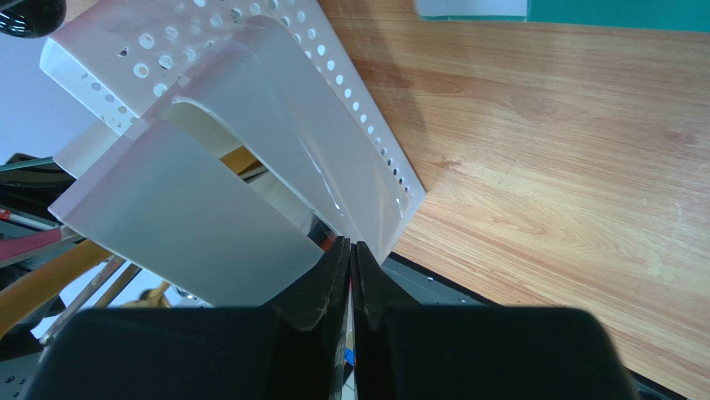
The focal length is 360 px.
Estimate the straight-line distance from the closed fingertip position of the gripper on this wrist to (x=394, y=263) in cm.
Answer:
32.2

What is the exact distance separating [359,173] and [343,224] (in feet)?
0.09

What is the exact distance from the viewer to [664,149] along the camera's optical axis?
0.431 ft

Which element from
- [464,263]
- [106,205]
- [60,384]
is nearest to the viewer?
[60,384]

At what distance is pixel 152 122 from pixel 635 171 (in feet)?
0.59

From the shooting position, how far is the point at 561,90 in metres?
0.14

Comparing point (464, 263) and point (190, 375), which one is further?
point (464, 263)

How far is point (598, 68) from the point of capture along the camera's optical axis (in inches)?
4.83

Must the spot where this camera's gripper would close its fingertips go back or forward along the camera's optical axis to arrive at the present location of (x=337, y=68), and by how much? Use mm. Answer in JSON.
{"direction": "forward", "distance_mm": 38}

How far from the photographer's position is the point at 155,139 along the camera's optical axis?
10.0cm

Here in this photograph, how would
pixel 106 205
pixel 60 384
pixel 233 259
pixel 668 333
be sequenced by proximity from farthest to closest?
pixel 668 333 > pixel 233 259 > pixel 106 205 > pixel 60 384

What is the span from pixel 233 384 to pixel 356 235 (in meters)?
0.14

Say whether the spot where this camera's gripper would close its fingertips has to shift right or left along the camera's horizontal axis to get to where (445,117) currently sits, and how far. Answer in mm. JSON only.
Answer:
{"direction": "right", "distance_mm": 51}

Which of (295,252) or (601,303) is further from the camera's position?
(601,303)

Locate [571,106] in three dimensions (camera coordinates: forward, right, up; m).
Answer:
(0.140, 0.088, 0.037)

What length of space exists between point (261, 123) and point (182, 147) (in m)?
0.03

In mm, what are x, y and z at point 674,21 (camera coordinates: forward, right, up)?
(88, 81, 44)

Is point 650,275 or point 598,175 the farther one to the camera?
point 650,275

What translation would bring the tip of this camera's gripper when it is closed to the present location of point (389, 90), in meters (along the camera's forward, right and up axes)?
(0.049, 0.022, 0.077)

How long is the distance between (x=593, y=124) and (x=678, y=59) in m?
0.04

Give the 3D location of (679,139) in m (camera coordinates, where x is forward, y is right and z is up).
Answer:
(0.125, 0.116, 0.021)

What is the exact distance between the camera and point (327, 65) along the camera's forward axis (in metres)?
0.18

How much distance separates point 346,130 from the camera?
16.0cm

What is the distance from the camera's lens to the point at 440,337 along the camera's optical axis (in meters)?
0.03

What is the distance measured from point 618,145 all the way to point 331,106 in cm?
11.7

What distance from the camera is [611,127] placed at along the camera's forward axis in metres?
0.14

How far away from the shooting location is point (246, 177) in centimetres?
13.2
